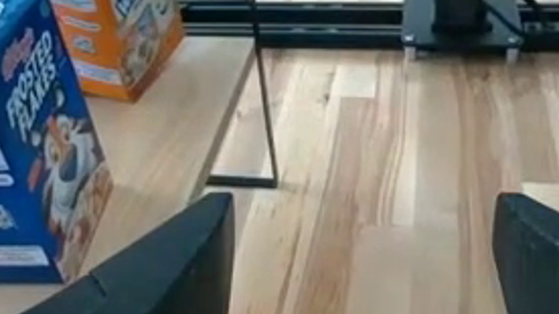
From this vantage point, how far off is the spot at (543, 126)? About 23.4 inches.
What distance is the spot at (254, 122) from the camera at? About 25.3 inches.
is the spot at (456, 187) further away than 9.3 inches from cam Yes.
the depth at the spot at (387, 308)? About 18.3 inches.
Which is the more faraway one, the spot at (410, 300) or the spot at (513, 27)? The spot at (513, 27).
